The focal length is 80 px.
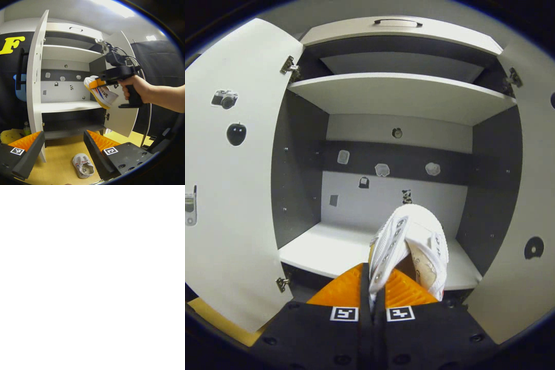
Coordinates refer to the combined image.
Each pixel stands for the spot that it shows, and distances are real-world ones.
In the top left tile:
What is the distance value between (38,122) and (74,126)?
15.15 inches

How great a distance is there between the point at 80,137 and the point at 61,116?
0.27 metres

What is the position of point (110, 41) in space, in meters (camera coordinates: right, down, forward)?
(0.195, -0.463, 0.549)

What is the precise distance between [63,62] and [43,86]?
11.94 inches

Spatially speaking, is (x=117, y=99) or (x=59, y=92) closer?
(x=117, y=99)

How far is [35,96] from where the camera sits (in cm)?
18.2

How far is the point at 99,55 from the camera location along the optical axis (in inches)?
25.34

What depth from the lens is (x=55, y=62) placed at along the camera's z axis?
638mm

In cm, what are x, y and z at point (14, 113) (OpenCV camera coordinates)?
(-70.9, 24.2, 48.4)

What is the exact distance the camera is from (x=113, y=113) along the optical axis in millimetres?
555

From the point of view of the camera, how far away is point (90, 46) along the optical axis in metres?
0.73

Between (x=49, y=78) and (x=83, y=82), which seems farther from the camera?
(x=83, y=82)

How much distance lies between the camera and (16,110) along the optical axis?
0.50 meters

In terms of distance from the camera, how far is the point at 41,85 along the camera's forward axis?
0.57 metres

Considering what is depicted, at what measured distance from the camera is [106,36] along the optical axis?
570mm

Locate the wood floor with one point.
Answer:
(58, 159)

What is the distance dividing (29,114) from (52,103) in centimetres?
42.9
